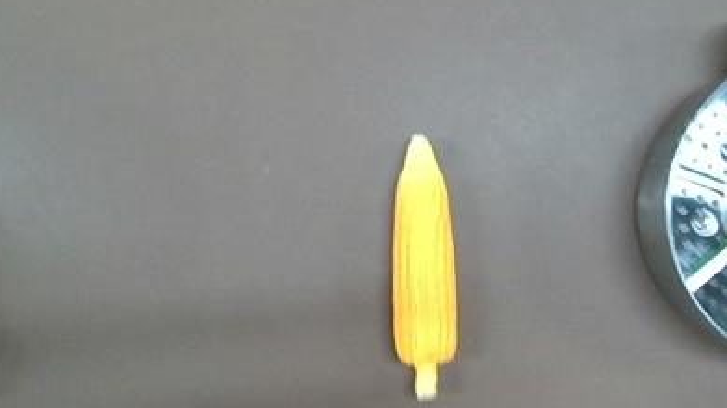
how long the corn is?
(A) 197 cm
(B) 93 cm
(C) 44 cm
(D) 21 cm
D
